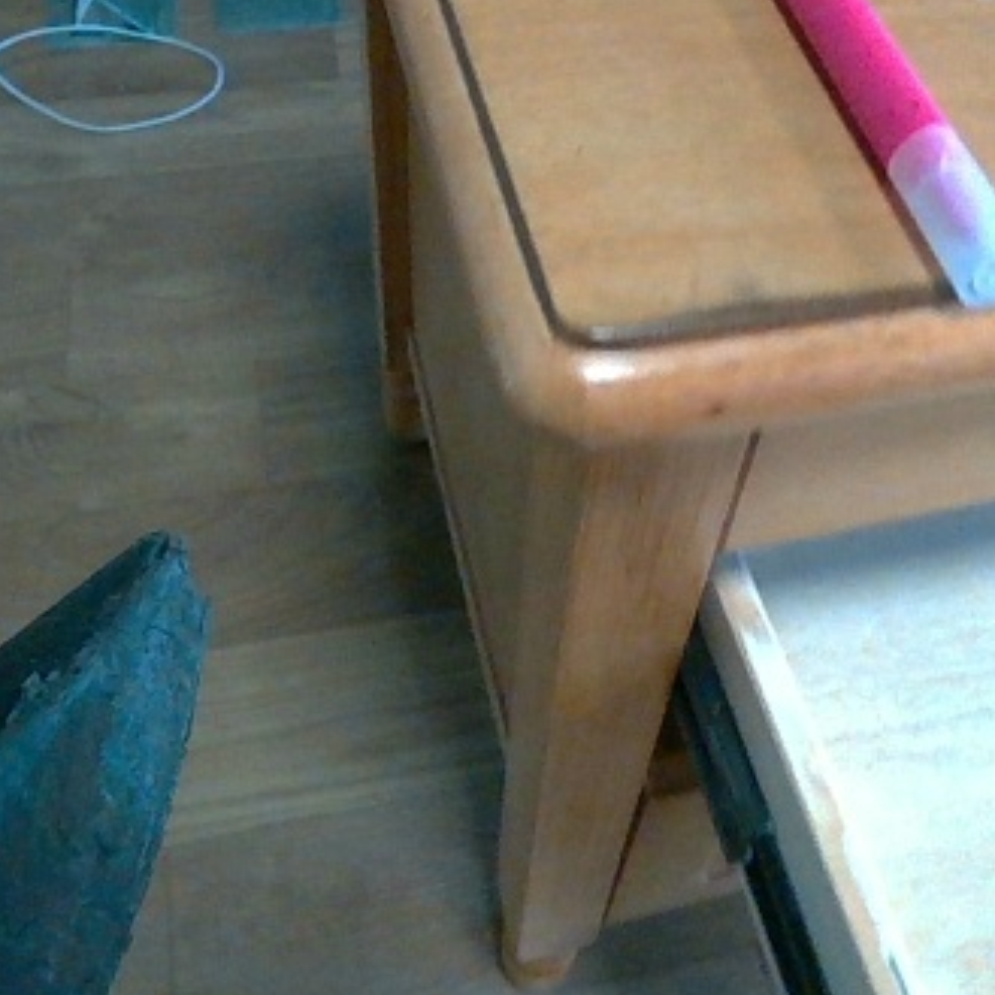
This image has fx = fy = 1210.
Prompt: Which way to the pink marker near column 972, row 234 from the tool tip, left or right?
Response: right

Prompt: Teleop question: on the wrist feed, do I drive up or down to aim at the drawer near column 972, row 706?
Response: down

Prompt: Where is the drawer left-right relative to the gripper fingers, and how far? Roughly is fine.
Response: 0.12 m to the right

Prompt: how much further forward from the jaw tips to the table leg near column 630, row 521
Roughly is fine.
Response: 0.14 m

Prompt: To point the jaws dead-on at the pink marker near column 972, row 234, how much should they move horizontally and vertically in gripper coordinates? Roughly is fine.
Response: 0.07 m to the right, then 0.03 m down

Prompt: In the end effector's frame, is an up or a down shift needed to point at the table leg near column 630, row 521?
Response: down

